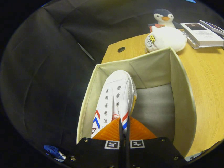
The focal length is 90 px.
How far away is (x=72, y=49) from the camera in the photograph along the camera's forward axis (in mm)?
702

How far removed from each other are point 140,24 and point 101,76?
1.996ft

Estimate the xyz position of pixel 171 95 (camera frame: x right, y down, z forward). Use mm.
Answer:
(185, 44, 220)

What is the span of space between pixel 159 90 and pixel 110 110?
0.646 feet

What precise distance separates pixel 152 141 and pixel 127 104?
81 mm

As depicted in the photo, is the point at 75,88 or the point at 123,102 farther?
the point at 75,88

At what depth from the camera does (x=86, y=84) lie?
840 millimetres

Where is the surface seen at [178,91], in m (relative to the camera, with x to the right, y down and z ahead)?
(0.140, 0.019, 0.141)

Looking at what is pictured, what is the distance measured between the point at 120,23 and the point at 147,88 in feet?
2.012

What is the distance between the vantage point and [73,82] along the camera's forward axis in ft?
2.395

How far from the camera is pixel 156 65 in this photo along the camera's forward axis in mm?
176

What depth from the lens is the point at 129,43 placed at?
52.2cm

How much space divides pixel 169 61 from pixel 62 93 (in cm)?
73.7

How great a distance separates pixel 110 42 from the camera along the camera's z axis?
71.2cm

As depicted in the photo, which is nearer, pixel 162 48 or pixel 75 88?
pixel 162 48

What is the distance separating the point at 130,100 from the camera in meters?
0.138

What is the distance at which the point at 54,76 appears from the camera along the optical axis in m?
0.581

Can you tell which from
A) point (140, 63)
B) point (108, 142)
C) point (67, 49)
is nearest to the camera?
point (108, 142)

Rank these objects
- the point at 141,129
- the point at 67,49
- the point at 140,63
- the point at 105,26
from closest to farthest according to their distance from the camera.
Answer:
1. the point at 141,129
2. the point at 140,63
3. the point at 105,26
4. the point at 67,49

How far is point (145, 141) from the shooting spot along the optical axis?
6.1 cm

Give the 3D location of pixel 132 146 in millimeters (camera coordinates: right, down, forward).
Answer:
(16, 66, 58)

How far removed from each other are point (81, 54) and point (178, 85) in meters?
0.868

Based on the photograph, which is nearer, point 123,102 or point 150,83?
point 123,102
